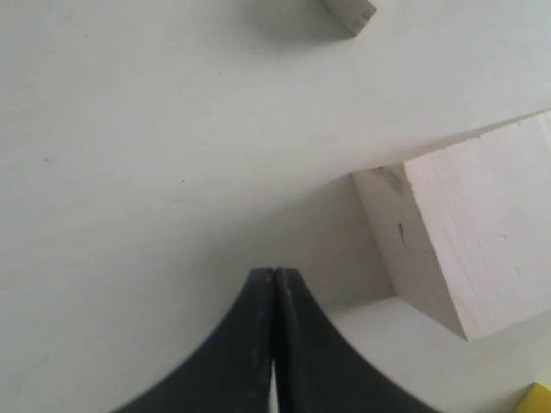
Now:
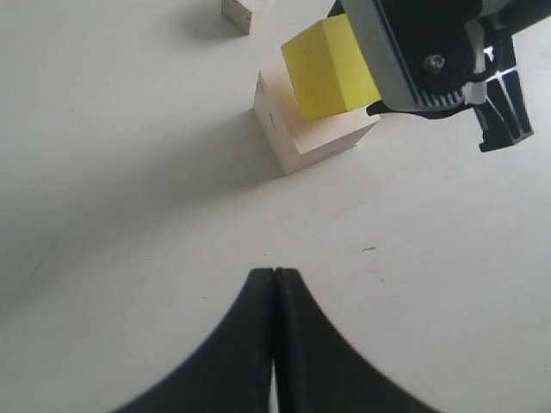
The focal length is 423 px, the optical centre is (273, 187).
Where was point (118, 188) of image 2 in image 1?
[119, 303]
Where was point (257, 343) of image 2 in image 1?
on the gripper
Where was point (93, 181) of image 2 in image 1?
[78, 289]
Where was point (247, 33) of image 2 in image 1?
[353, 35]
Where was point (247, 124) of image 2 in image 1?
[339, 201]
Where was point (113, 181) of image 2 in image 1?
[111, 290]
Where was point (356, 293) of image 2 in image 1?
out of view
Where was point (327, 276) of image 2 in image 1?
out of view
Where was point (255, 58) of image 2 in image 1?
[362, 83]
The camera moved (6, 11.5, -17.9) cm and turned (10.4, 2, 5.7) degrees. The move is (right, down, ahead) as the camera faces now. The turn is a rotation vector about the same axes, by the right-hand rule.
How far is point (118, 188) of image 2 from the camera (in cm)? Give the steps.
Match in image 1: (119, 303)
Lens distortion: small
Corrected for the turn = (119, 303) rotated by (-10.4, -2, -5.7) degrees = (107, 410)
Disparity in y = 410 - 188 = 222 px
Pixels from centre = 410 - 187 = 223 px
Depth = (focal length * move down - pixels from centre * move ahead) / disparity = (423 * 11.5 - 223 * (-17.9)) / 222 = (4864.5 - (-3991.7)) / 222 = 8856.2 / 222 = 39.9 cm
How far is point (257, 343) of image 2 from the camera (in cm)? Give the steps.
Match in image 1: it moves with the camera, so can't triangulate
Depth ~ 7.9 cm
